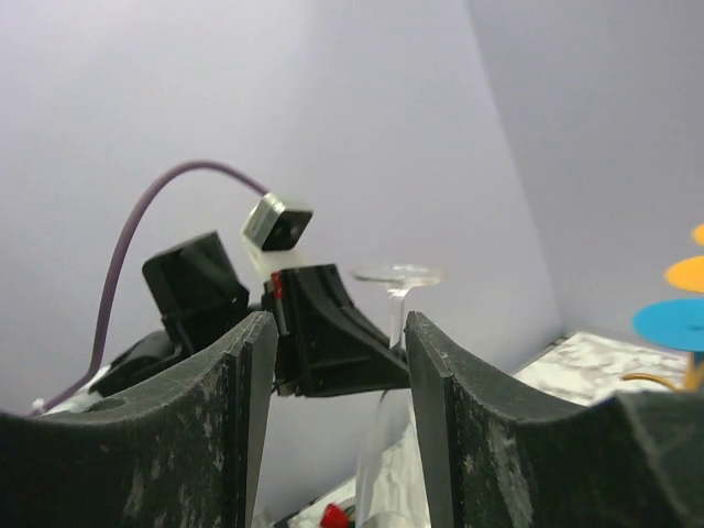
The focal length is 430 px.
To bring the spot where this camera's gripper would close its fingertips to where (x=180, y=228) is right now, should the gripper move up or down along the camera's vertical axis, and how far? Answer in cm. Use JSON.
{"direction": "up", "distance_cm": 8.1}

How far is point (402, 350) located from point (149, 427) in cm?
27.1

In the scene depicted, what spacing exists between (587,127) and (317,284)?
0.629 m

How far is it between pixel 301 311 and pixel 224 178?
441 millimetres

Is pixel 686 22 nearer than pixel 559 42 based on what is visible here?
Yes

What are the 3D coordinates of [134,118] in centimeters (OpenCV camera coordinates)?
(-32.8, -22.2, 63.6)

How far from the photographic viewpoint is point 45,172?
23.64 inches

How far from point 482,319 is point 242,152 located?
57.5 centimetres

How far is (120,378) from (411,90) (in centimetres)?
68.2

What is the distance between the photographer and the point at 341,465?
809 mm

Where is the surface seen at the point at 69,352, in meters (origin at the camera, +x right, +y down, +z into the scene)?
(-0.421, 0.126, 0.629)

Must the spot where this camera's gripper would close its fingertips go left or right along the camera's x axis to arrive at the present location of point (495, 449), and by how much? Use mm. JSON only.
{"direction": "right", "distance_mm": 22}

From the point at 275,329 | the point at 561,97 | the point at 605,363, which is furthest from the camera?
the point at 605,363

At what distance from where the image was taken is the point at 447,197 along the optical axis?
2.778 ft

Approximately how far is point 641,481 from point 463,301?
2.874 ft

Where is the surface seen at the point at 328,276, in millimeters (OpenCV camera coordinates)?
(-22, 8, 353)

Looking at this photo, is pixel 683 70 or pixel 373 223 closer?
pixel 683 70

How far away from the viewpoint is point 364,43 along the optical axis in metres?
0.758

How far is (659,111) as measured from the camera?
61.9 centimetres

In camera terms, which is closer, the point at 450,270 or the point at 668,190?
the point at 668,190

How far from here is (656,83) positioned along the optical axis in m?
0.605

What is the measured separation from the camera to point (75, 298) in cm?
62.5

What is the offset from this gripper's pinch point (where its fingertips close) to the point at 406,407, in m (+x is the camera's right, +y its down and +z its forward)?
(0.045, 0.087, 0.177)

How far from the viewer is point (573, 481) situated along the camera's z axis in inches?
1.56

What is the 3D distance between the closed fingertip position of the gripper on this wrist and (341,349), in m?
0.177

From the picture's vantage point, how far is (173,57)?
64.9 centimetres

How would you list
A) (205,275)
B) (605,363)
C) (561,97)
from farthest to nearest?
(605,363) > (561,97) > (205,275)
